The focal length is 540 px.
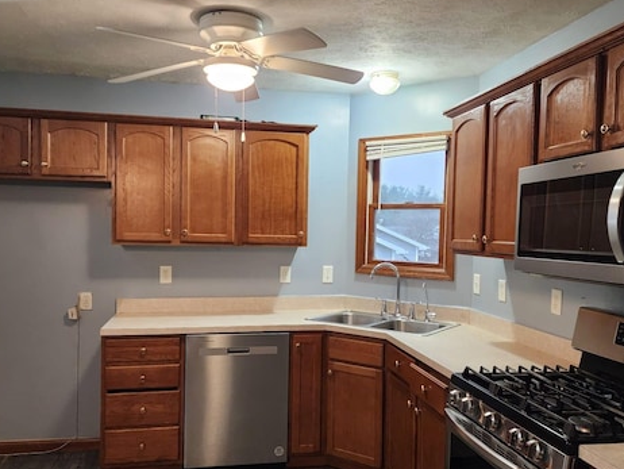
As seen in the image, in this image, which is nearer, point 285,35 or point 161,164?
point 285,35

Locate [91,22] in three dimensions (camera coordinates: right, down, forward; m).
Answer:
(-1.08, -1.03, 2.71)

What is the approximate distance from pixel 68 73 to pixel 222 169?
1200 mm

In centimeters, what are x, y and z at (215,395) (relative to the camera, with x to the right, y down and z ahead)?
(-57, 95, 315)

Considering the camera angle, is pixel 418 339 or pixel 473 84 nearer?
pixel 418 339

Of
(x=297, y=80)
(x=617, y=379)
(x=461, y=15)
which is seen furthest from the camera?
(x=297, y=80)

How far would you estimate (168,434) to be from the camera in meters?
3.11

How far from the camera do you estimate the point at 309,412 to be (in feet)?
10.8

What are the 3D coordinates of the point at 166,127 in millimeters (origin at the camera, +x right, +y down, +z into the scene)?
(-910, -665, 3433)

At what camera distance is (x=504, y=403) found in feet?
5.88

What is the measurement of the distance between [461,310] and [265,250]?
1406mm

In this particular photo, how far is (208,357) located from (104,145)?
4.78 feet

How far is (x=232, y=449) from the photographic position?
125 inches

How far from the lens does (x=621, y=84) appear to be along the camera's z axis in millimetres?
1895

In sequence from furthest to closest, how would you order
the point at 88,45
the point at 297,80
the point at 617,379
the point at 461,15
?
the point at 297,80, the point at 88,45, the point at 461,15, the point at 617,379

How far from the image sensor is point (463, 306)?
3.47 metres

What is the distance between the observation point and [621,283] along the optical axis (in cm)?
174

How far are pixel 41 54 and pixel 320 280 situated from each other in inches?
89.7

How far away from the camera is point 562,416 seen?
1630 mm

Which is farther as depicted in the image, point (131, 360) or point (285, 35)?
point (131, 360)

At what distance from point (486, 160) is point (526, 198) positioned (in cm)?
50

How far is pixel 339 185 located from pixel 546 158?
6.17 ft

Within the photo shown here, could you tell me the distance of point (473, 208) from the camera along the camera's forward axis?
9.33 ft
